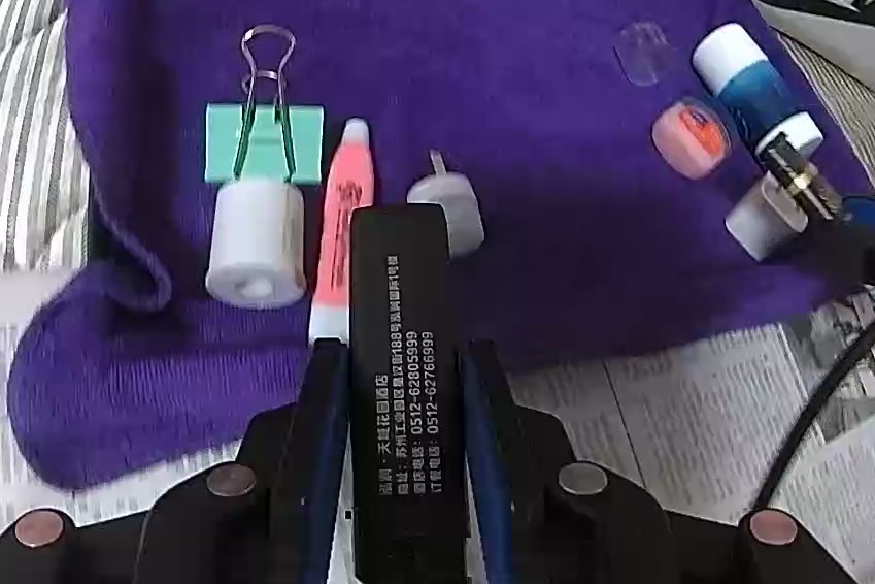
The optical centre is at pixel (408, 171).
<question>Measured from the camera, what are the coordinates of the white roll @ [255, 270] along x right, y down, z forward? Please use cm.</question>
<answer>(-4.2, 2.1, 17.8)</answer>
